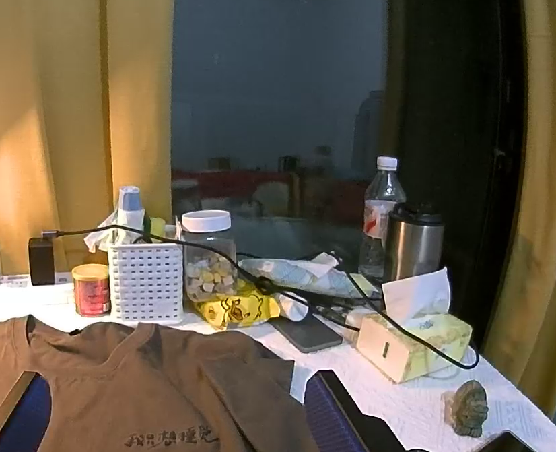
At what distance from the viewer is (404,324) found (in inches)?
17.99

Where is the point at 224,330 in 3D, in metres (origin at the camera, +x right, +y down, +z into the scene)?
(-0.067, 0.135, 0.521)

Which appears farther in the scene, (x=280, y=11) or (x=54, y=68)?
(x=280, y=11)

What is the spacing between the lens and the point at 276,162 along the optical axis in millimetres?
895

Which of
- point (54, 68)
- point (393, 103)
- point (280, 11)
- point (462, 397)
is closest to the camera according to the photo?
point (462, 397)

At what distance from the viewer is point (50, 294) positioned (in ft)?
1.72

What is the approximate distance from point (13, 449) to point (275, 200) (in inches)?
33.53

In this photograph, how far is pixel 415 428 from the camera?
0.36 meters

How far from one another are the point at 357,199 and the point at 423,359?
56.4 cm

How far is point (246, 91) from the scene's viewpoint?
0.83m

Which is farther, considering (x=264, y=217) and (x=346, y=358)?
(x=264, y=217)

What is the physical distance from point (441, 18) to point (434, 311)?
772 millimetres

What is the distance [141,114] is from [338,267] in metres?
0.34

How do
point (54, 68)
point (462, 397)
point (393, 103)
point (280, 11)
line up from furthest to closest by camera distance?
point (393, 103) → point (280, 11) → point (54, 68) → point (462, 397)

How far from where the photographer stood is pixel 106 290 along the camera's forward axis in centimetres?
52.0

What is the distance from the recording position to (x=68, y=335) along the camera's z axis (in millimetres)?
435

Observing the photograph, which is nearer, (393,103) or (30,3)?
(30,3)

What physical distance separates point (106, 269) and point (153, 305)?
0.297 ft

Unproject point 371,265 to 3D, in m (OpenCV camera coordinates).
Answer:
(0.150, 0.059, 0.648)

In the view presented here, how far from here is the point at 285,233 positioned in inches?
35.17

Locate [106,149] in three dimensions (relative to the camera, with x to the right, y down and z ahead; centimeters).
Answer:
(-25.3, -11.9, 57.9)

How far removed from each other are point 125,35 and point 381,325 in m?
0.47

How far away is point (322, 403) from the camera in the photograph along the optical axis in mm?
101
